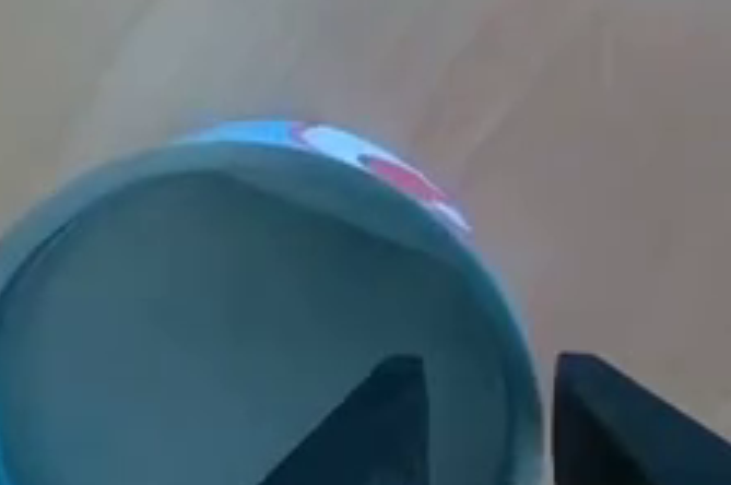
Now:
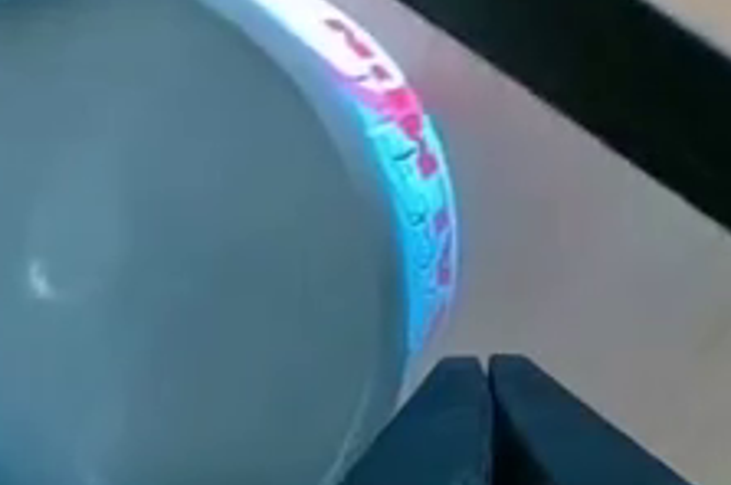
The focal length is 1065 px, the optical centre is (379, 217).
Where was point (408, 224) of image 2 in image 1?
moved
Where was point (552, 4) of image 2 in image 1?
moved
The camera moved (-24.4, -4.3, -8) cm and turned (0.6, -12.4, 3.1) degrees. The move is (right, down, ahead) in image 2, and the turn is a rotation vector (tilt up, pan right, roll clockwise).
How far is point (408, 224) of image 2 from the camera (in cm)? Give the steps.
Match in image 1: it moved, so can't triangulate
Depth: about 11.1 cm
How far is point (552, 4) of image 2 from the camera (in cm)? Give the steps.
Match in image 1: it moved, so can't triangulate
Depth: about 8.4 cm
